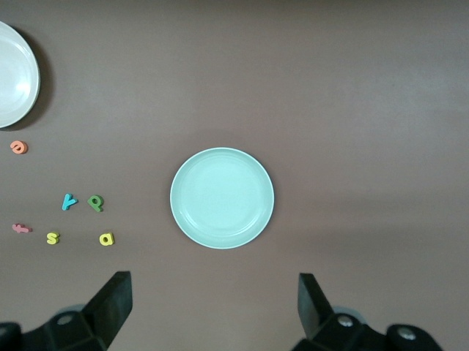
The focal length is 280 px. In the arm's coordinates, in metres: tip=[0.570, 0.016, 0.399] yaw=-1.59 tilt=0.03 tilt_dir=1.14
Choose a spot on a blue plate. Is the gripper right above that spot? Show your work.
Blue plate: at (222, 189)
Spot straight below the gripper: (234, 185)
Gap right in the image ≈ -0.024 m
Gap up in the image ≈ -0.007 m
Image right, in the arm's axes = (cos(yaw), sin(yaw)) = (cos(-1.59), sin(-1.59)) = (-0.019, -1.000)
Image up, in the arm's axes = (-sin(yaw), cos(yaw)) = (1.000, -0.019)
Move = gap right × image right + gap up × image up = -0.024 × (-0.019, -1.000) + (-0.007) × (1.000, -0.019) = (-0.007, 0.024) m
Goal = tip + move = (0.570, 0.016) + (-0.007, 0.024) = (0.563, 0.040) m
Distance to move = √((-0.007)² + 0.024²) = 0.025 m
Lined up (within 0.02 m)? 0.025 ≥ 0.02, so no
